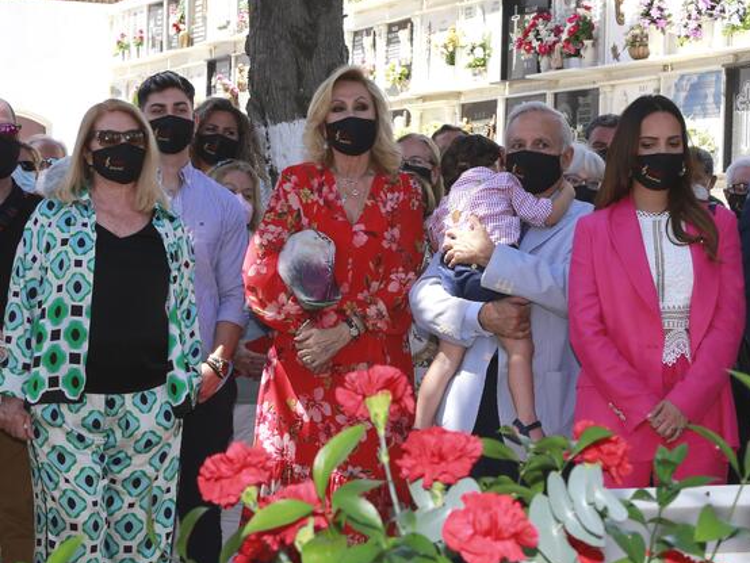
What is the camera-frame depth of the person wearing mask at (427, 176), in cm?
634.0
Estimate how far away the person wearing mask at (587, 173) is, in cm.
622.7
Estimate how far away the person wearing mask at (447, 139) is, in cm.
810.2
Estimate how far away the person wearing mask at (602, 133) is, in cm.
769.5
